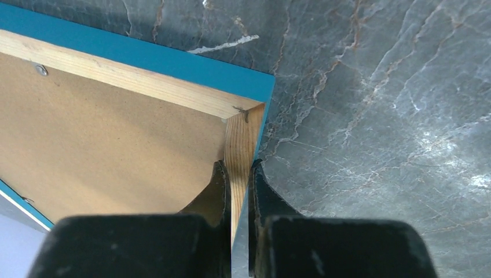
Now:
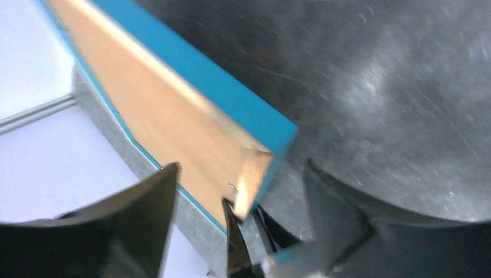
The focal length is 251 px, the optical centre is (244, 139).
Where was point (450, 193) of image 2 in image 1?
hidden
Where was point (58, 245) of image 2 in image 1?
on the gripper
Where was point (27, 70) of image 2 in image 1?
out of view
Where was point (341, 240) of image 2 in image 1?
on the gripper
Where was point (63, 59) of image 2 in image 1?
out of view
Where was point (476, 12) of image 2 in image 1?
[391, 56]
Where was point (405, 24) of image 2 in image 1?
[294, 82]
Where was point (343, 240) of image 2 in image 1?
on the gripper
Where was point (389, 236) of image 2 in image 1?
on the gripper
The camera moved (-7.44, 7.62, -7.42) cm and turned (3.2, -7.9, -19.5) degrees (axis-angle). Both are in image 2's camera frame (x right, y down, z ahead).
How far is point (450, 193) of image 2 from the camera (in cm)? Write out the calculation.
Match in image 1: hidden, so can't triangulate
Depth by eye ≈ 22.4 cm
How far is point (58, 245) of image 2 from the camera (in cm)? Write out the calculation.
Match in image 1: it moves with the camera, so can't triangulate
Depth by eye ≈ 5.2 cm
